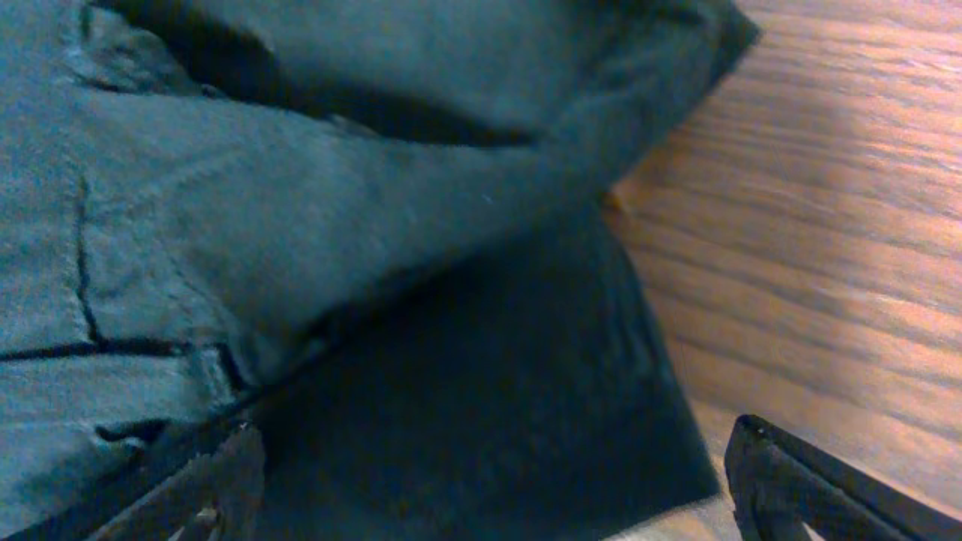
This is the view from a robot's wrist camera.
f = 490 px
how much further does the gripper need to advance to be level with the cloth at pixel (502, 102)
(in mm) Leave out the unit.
85
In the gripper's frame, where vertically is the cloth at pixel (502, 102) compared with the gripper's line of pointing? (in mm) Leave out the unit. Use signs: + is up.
53
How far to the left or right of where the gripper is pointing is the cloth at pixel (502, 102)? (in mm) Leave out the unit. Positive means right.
6
